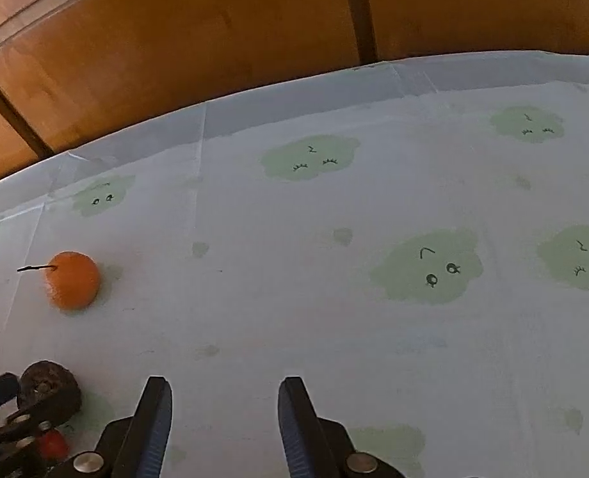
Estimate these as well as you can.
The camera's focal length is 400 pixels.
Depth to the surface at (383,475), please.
7.0 cm.
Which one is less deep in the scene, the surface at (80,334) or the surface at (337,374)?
The surface at (337,374).
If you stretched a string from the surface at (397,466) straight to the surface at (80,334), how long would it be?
21.3 cm.
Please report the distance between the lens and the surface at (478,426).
16.1 cm.
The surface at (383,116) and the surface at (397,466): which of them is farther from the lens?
The surface at (383,116).
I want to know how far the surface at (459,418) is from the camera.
16.5 cm.
